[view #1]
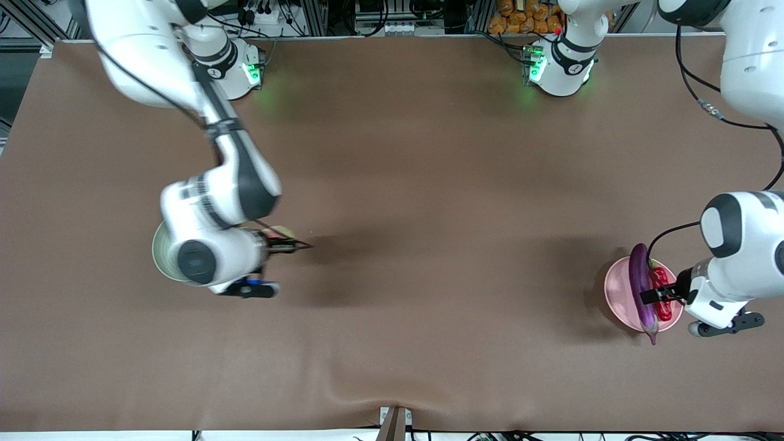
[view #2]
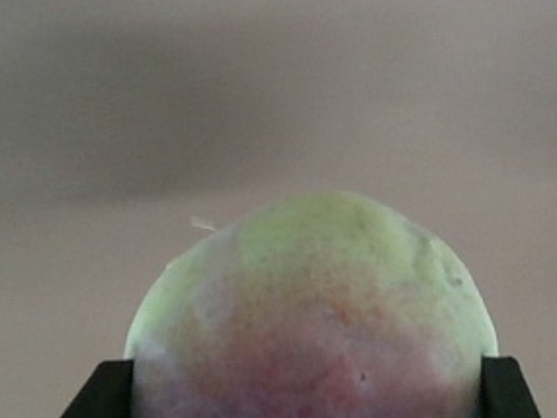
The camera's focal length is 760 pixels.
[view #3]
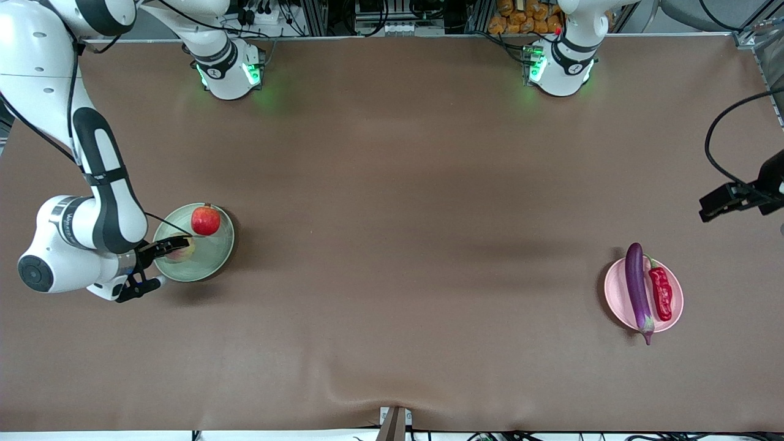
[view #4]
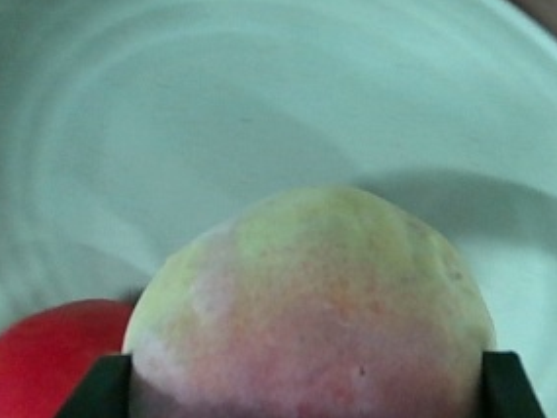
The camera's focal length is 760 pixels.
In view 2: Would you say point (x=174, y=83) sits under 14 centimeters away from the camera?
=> no
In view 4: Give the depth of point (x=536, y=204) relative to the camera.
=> 17.6 centimeters or so.
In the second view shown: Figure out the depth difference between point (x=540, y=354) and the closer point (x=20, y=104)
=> 5.6 centimeters.
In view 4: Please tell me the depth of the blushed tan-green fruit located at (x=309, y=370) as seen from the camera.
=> That's 13.7 centimeters.
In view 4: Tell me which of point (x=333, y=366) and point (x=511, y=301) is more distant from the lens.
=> Point (x=511, y=301), by depth.
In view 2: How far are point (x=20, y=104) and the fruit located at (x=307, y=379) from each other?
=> 21.2 centimeters or so.
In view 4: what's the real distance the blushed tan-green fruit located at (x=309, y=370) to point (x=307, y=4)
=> I'd say 8.1 centimeters.
